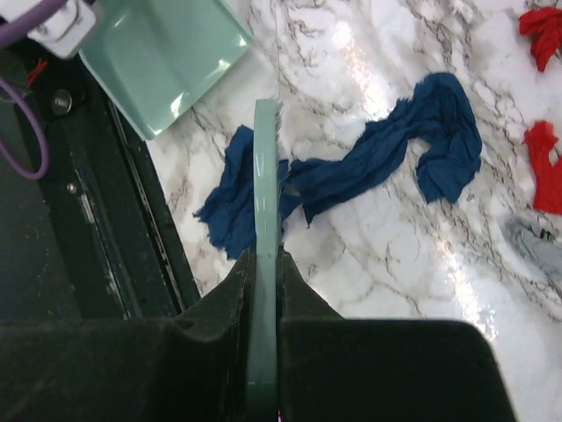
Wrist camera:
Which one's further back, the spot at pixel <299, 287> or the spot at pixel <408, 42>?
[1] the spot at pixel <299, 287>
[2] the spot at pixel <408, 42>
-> [2] the spot at pixel <408, 42>
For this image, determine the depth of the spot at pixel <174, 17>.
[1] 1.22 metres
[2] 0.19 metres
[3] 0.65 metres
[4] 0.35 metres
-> [4] 0.35 metres
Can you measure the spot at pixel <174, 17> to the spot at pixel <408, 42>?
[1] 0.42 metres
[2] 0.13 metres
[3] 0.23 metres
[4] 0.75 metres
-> [3] 0.23 metres
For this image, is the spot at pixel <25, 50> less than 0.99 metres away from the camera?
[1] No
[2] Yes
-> [2] Yes
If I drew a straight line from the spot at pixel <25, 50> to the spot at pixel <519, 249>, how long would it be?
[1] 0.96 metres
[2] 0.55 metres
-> [2] 0.55 metres
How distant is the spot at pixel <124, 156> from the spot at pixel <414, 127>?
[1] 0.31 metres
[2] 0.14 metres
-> [1] 0.31 metres
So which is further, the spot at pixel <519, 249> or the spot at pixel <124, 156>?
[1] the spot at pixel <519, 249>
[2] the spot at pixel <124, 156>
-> [2] the spot at pixel <124, 156>
